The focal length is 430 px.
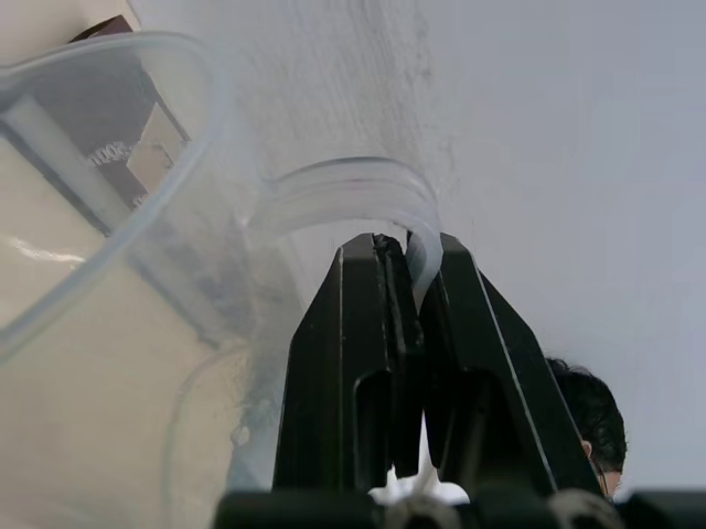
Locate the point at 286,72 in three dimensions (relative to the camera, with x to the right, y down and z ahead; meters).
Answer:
(-0.092, -0.259, 0.588)

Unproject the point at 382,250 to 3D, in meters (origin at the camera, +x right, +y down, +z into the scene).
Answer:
(0.005, -0.002, 0.076)

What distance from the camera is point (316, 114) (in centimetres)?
61.3

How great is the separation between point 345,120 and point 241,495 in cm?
60.2

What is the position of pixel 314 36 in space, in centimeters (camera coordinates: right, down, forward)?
(-5.0, -29.5, 56.3)

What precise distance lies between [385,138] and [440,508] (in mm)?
601

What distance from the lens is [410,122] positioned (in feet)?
1.985

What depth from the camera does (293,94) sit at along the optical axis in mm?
599

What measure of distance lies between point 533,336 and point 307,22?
1.931 ft

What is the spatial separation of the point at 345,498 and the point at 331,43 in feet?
1.957

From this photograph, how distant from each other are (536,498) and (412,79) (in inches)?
22.68

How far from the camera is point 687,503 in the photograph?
0.064m

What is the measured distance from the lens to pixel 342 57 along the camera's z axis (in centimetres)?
57.3

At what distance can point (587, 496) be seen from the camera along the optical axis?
67 millimetres

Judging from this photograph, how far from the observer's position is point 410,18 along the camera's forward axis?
0.524 meters

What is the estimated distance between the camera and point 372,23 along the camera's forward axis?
54.1cm

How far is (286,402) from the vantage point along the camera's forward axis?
0.245ft

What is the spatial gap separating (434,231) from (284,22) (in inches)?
22.77
